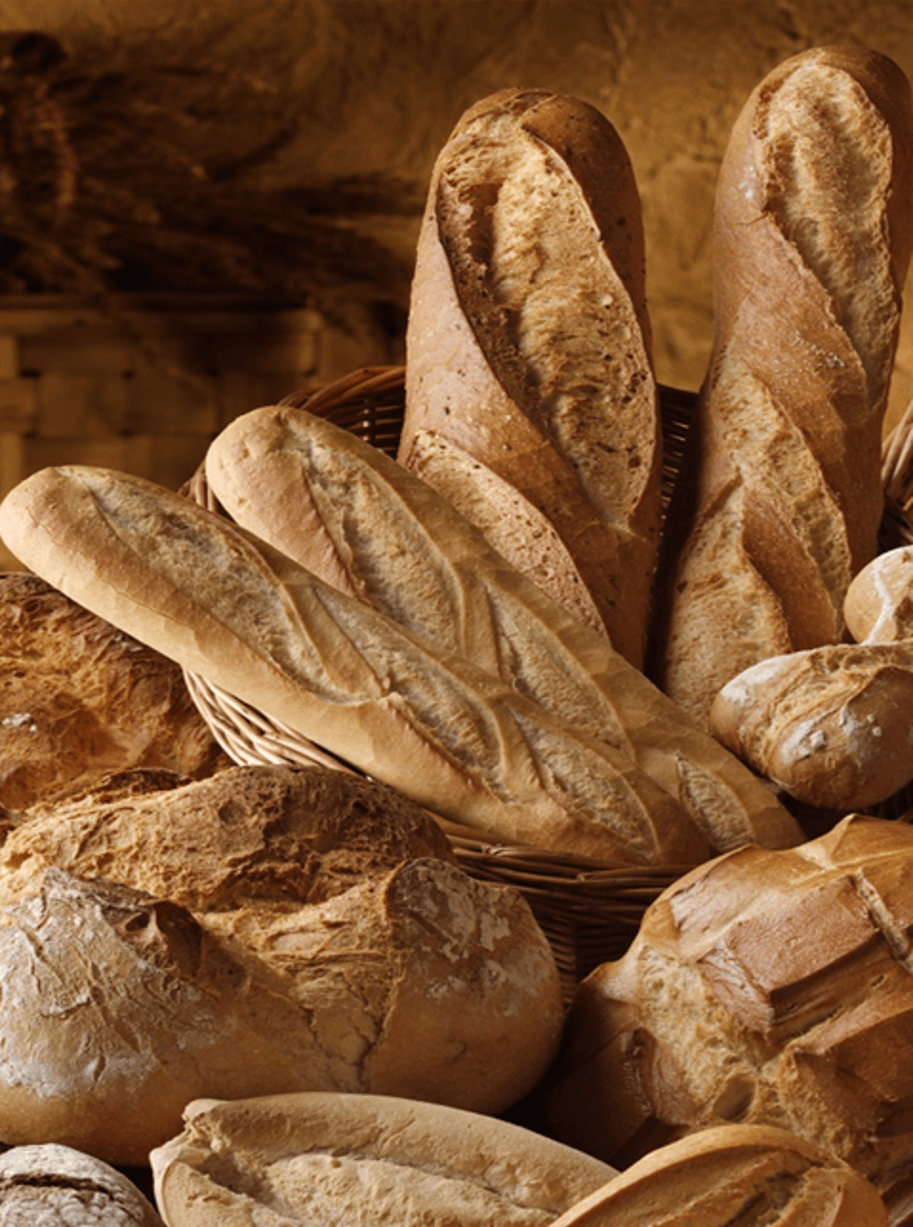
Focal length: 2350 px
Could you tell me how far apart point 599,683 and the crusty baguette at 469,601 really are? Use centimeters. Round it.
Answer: It's about 7 cm.
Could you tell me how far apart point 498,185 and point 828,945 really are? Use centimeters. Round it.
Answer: It's about 59 cm.
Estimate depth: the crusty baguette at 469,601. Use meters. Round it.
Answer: The camera is 1.13 m from the crusty baguette at 469,601.
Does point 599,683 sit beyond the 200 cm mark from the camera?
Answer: no
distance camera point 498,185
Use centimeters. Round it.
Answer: About 129 cm from the camera.
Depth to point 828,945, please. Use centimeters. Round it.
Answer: Estimated at 82 cm.
